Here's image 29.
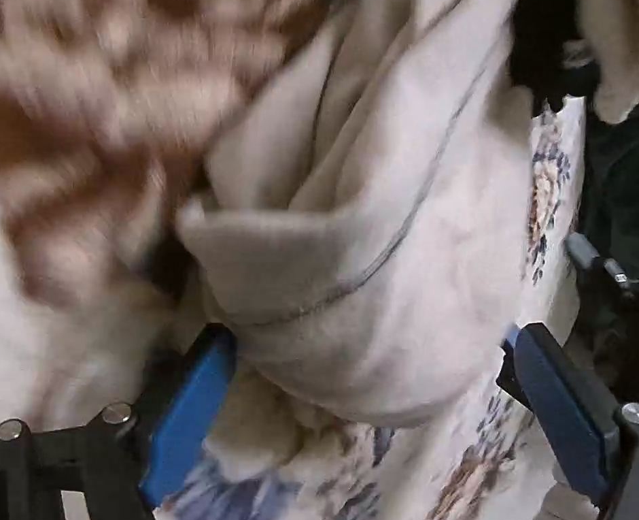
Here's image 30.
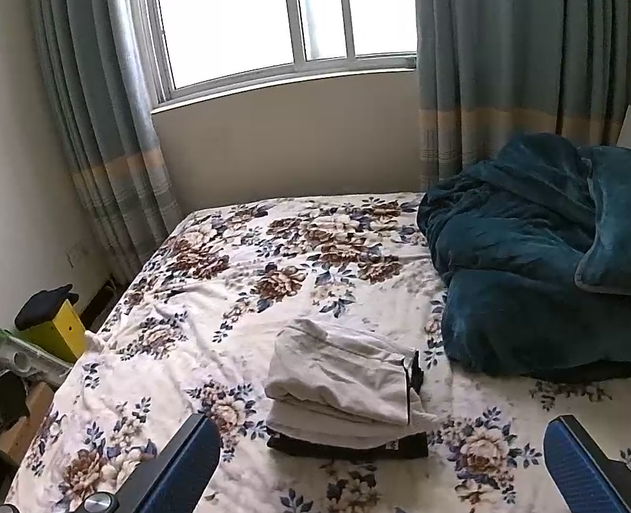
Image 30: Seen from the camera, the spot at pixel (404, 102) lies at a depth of 1.55 m.
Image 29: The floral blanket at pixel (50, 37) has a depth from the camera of 0.08 m.
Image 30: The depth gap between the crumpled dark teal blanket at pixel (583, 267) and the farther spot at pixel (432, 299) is 0.37 m.
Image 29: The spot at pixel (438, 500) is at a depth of 0.43 m.
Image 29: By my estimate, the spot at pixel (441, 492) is 0.42 m from the camera.
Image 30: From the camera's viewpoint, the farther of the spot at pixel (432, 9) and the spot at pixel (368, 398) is the spot at pixel (432, 9).
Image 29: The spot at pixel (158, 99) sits 0.11 m from the camera.
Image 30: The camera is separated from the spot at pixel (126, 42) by 1.52 m.
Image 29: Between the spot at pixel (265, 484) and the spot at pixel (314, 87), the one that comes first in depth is the spot at pixel (314, 87).
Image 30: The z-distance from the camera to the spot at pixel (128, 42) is 1.53 m.
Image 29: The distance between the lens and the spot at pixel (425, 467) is 0.35 m.
